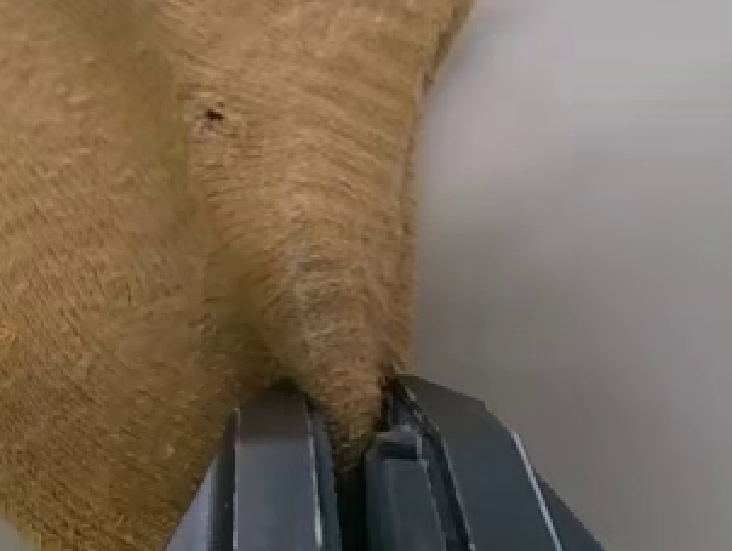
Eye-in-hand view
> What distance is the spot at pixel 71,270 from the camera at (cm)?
Maybe 10.4 centimeters.
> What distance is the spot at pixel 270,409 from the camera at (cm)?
Maybe 8.2 centimeters.
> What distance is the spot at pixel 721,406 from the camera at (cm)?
Maybe 10.6 centimeters.
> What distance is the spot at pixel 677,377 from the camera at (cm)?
Maybe 10.7 centimeters.
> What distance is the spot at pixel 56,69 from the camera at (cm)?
Maybe 11.8 centimeters.
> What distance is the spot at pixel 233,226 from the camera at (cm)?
Maybe 9.8 centimeters.
